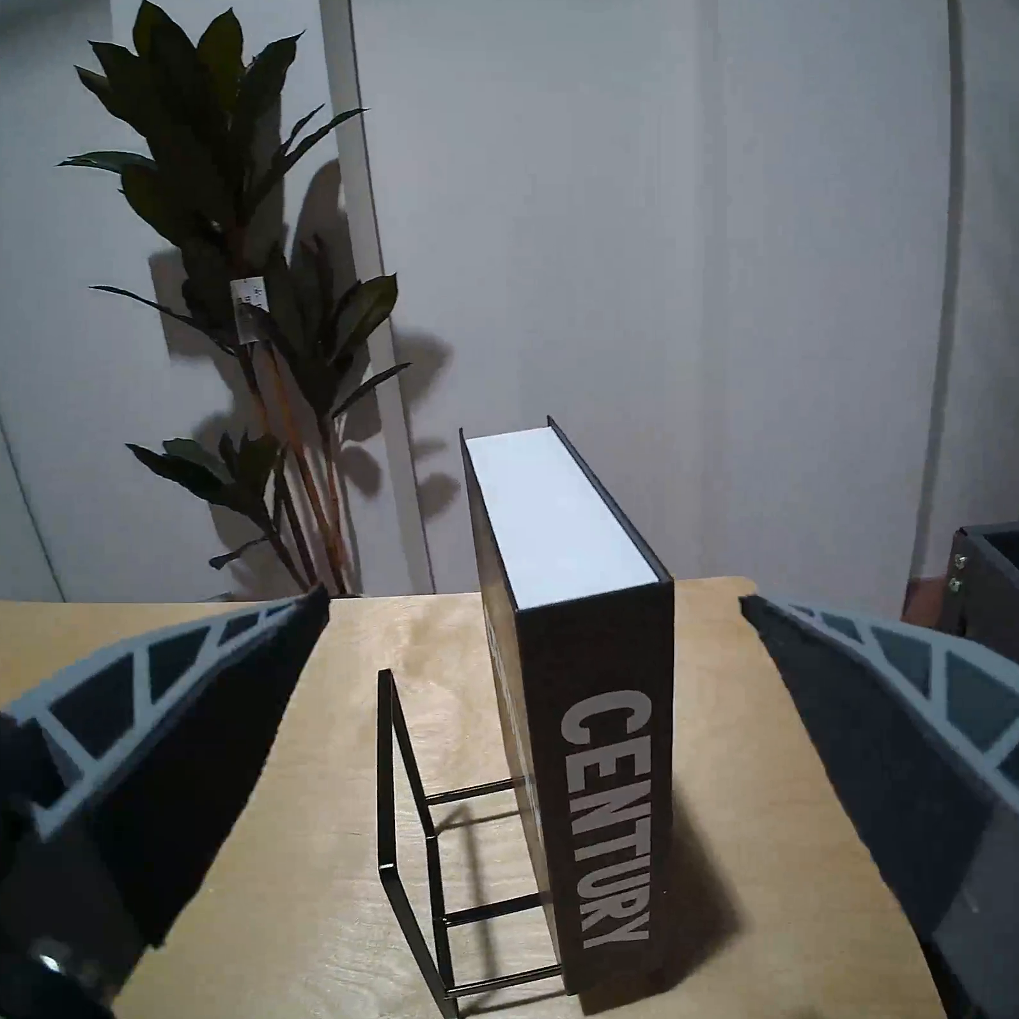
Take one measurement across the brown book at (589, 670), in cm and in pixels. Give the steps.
True size ≈ 25.8 cm
Endpoints: (550, 420), (637, 974)
Size in the image = √((637 - 550)² + (974 - 420)²) = 561 px
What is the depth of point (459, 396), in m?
1.63
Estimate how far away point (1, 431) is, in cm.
167.9
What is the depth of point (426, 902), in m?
0.33
